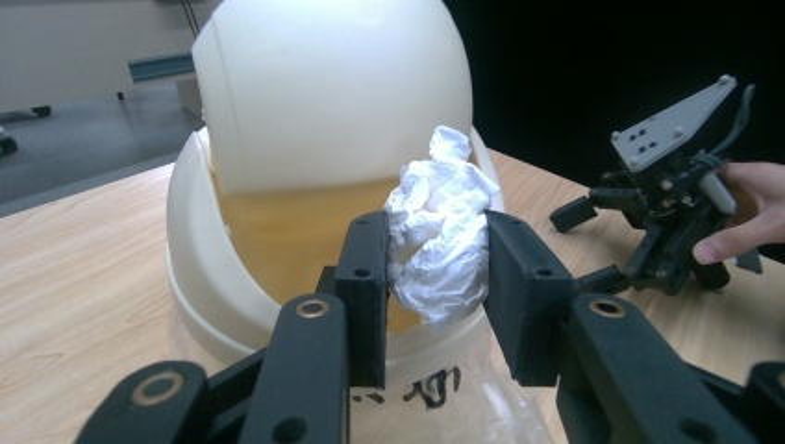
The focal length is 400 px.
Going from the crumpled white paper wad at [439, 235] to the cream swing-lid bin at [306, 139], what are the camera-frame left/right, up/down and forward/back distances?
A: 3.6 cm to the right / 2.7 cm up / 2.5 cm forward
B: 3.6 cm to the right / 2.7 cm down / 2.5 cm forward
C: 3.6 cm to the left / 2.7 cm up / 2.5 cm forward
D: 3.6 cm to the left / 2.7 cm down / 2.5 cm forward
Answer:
C
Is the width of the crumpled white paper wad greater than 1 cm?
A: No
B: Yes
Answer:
B
